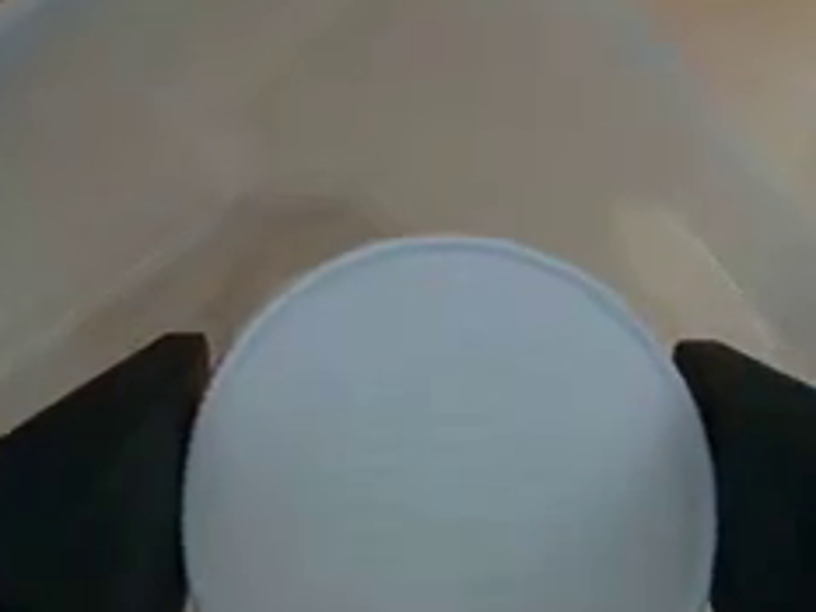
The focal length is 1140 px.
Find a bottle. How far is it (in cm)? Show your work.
Pixel: (446, 505)
Opposite edges: (183, 515), (712, 515)
Span in pixels = 712 - 183 = 529 px
Actual span ~ 4.3 cm
Distance = focal length * actual span / span in pixels = 1140 * 4.3 / 529 = 9.3 cm
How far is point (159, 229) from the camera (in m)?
0.16
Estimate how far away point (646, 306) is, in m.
0.17
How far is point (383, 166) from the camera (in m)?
0.17
